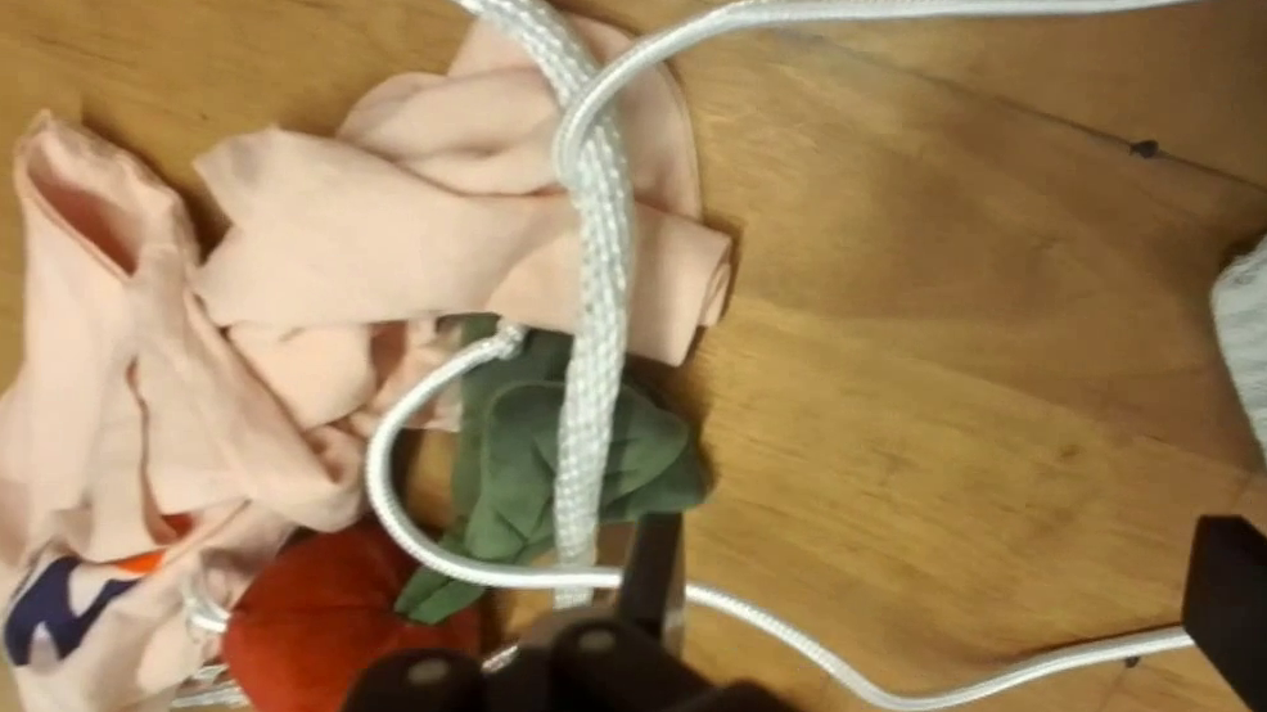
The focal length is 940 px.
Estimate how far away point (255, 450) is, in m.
0.282
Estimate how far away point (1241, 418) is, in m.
0.268
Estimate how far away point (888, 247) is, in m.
0.267
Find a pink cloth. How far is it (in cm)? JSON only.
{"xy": [212, 374], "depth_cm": 28.0}
